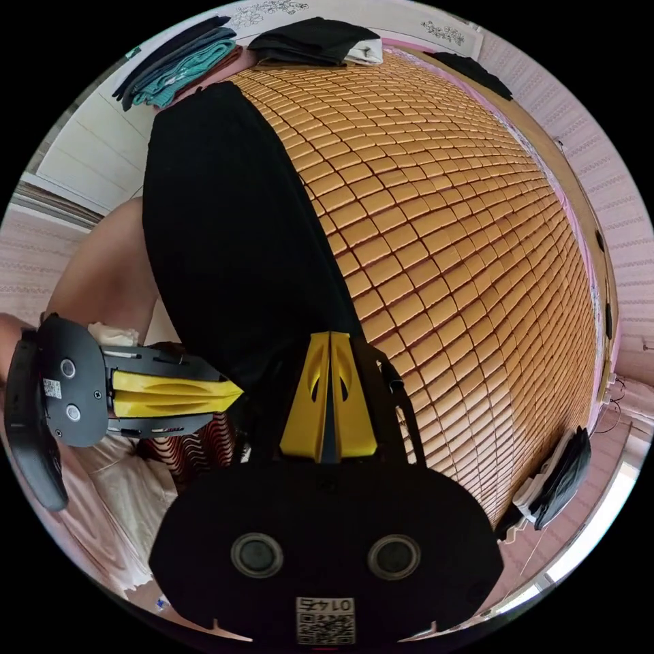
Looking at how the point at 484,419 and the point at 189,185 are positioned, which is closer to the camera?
the point at 189,185

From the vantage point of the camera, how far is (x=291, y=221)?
18.3 centimetres

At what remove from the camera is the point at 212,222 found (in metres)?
0.175

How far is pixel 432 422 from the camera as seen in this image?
21.2 centimetres

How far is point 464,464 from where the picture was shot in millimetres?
217

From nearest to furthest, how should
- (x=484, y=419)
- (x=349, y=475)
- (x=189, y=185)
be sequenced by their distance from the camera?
(x=349, y=475), (x=189, y=185), (x=484, y=419)

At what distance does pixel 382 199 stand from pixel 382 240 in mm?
59

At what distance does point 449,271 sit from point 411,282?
0.058 meters

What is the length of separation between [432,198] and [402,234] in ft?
0.275

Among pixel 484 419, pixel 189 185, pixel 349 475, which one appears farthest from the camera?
pixel 484 419

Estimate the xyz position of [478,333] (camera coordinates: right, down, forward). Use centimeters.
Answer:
(19.8, -0.2, 20.8)

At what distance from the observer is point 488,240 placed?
0.673 ft

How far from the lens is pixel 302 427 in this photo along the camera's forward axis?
67mm

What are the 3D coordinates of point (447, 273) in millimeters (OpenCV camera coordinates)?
(147, -76, 204)

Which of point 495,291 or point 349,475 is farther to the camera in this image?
point 495,291

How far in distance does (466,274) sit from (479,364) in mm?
122

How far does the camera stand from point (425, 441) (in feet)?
0.700

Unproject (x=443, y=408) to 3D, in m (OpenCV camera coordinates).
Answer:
(0.148, 0.094, 0.211)

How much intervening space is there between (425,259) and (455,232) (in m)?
0.071

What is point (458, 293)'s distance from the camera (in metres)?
0.206

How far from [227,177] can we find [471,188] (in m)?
0.357

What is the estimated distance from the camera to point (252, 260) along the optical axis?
0.599 feet

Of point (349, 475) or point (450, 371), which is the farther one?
point (450, 371)
